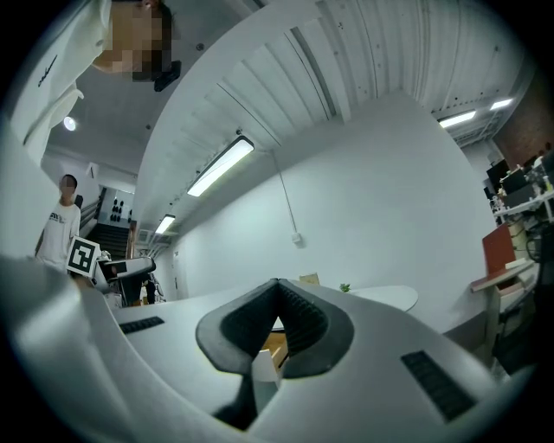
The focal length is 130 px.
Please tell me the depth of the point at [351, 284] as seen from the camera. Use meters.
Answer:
0.985 meters
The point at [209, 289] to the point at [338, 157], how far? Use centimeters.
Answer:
292.6 centimeters
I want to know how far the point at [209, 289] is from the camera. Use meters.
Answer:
2.109 meters
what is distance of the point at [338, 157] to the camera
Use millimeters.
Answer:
1233 millimeters
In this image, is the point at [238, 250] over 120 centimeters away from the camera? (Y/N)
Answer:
Y
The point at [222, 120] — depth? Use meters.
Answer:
1.176 meters
